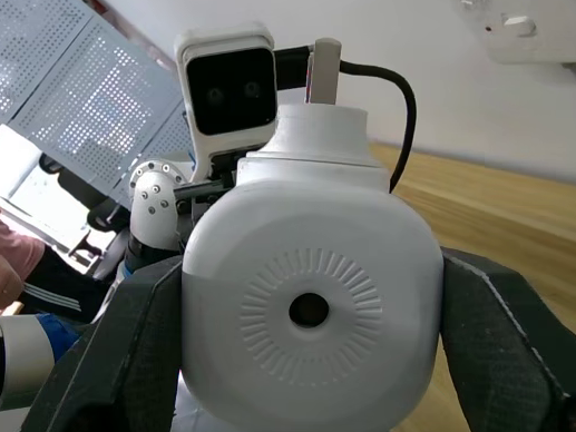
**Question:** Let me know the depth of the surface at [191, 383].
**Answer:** about 3.7 inches

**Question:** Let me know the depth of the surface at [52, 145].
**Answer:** about 39.9 inches

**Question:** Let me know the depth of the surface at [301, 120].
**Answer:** about 3.9 inches

